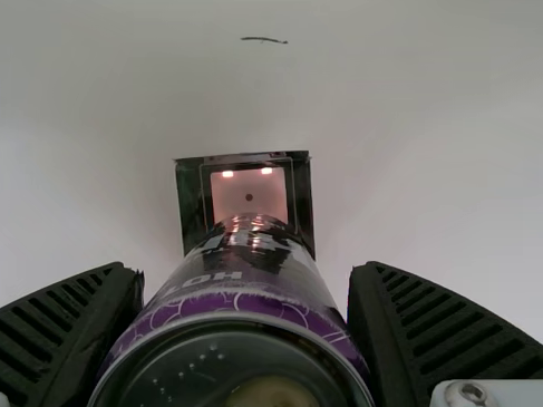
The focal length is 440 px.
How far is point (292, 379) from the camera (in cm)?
8.5
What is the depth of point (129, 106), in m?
0.221
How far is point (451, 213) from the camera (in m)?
0.235
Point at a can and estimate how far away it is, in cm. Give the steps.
Pixel: (229, 401)
Endpoints: (105, 362), (362, 362)
Apparent span = 362 - 105 = 257 px
Real span ≈ 5.1 cm
Depth = focal length × real span / apparent span = 440 × 5.1 / 257 = 8.7 cm
